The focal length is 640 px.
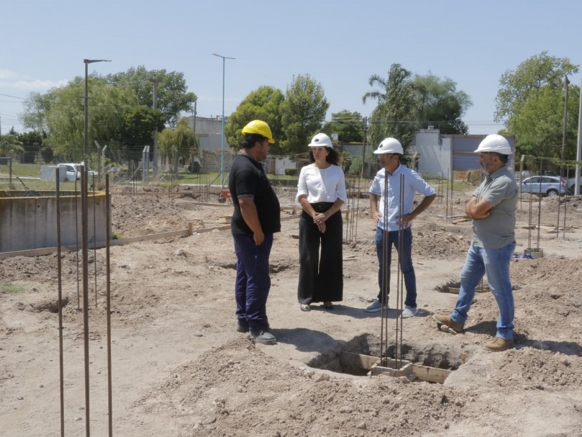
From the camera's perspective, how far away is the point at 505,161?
17.3 ft

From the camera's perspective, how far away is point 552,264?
28.5 ft

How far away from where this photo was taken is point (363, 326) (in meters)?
6.23

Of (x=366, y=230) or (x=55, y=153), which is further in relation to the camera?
(x=55, y=153)

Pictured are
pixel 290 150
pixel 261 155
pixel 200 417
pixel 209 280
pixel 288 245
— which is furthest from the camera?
pixel 290 150

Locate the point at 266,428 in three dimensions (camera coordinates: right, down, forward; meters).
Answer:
(-0.15, 1.26, 3.84)

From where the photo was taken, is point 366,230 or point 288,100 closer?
point 366,230

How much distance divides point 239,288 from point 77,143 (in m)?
38.0

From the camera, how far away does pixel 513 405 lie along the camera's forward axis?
419cm

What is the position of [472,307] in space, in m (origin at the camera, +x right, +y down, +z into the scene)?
(1.90, 0.93, 6.68)

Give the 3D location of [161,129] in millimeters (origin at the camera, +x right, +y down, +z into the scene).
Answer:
(-9775, -6672, 48210)

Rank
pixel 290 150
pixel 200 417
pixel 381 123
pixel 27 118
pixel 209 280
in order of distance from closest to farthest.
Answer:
pixel 200 417, pixel 209 280, pixel 290 150, pixel 381 123, pixel 27 118

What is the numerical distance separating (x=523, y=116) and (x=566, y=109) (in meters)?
10.7

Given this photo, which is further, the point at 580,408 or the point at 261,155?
the point at 261,155

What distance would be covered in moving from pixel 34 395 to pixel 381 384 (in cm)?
242

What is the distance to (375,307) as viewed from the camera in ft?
22.5

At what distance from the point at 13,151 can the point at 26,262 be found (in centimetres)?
3886

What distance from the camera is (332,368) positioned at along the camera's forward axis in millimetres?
5445

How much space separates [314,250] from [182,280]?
2.34 meters

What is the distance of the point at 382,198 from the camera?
21.7ft

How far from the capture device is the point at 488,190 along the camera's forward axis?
5.20 metres

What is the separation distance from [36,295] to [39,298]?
6.9 inches

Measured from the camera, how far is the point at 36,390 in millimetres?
4601
